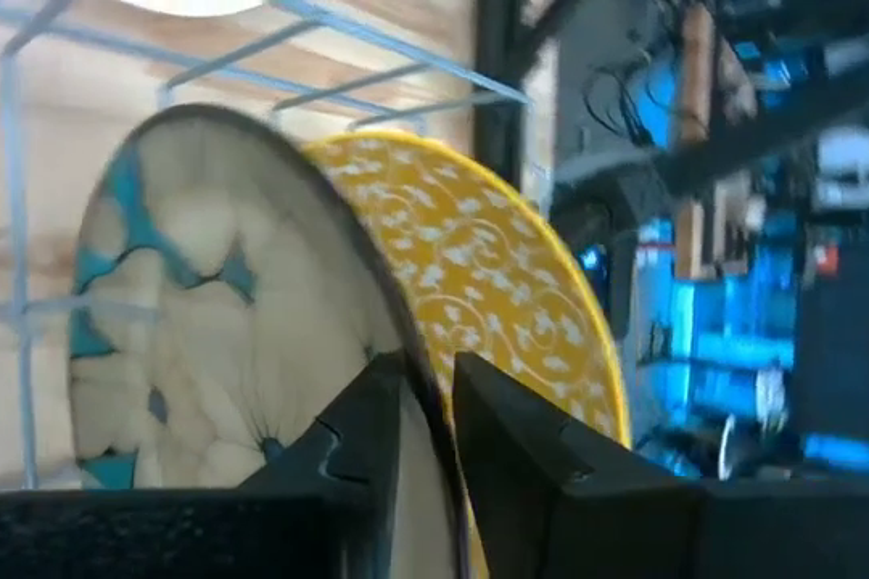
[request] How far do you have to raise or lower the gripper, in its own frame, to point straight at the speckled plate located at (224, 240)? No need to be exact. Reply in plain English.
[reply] Shift 1 centimetre up to line up.
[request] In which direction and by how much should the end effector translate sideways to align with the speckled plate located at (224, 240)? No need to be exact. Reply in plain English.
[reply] My estimate is 6 centimetres to the left.
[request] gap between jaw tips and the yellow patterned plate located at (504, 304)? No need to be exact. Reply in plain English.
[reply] 8 centimetres, roughly.
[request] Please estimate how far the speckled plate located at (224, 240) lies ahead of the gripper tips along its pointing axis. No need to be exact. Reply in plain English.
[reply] Approx. 6 centimetres.
